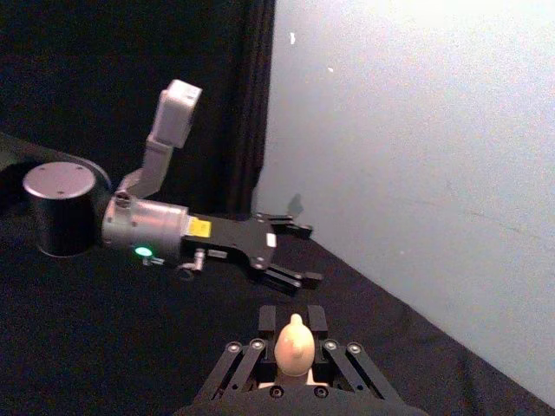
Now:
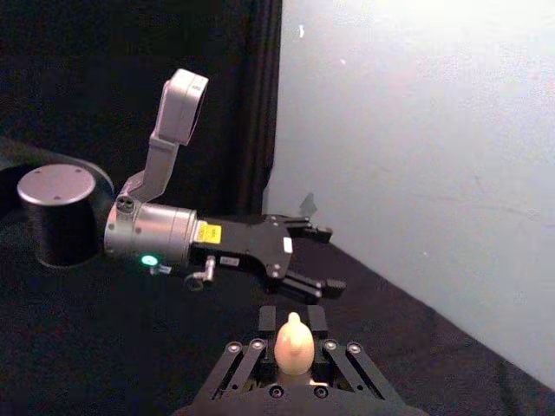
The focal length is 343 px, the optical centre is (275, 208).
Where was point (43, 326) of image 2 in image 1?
[41, 312]
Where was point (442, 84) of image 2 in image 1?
[420, 95]
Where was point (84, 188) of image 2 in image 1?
[85, 184]
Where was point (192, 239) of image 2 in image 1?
[183, 233]
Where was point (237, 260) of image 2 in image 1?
[224, 253]
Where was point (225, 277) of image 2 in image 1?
[213, 268]
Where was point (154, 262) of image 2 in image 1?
[148, 253]
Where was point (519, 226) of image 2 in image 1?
[484, 228]
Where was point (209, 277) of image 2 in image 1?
[198, 268]
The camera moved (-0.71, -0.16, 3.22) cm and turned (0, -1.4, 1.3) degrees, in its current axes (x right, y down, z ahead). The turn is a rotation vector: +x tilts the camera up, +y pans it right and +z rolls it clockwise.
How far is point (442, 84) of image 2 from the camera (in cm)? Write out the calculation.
Match in image 1: (420, 95)
Lens distortion: small
With the camera's turn undone = (420, 95) rotated by (0, 1.4, -1.3) degrees = (427, 90)
Disparity in x = 427 - 442 = -15 px
Pixels from centre = 427 - 275 = 152 px
Depth = (focal length * move right - pixels from centre * move ahead) / disparity = (343 * (-0.71) - 152 * 3.22) / (-15) = (-243.53 - 489.44) / (-15) = -732.97 / (-15) = 48.9 cm
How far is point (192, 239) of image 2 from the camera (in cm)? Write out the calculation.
Match in image 1: (183, 233)
Lens distortion: small
With the camera's turn undone = (183, 233) rotated by (0, 1.4, -1.3) degrees = (193, 235)
Disparity in y = 235 - 239 = -4 px, too small to triangulate
Estimated depth ≈ 31.6 cm
